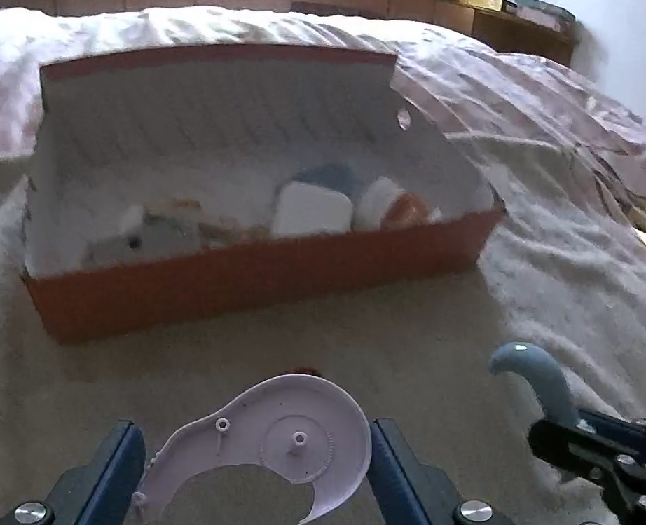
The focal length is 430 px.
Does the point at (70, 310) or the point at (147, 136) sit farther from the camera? point at (147, 136)
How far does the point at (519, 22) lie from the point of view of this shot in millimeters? 1954
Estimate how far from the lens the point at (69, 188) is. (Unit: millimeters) 265
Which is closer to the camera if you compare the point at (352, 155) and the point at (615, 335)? point at (615, 335)
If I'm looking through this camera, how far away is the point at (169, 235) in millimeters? 204
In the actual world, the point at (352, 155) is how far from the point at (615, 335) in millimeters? 261
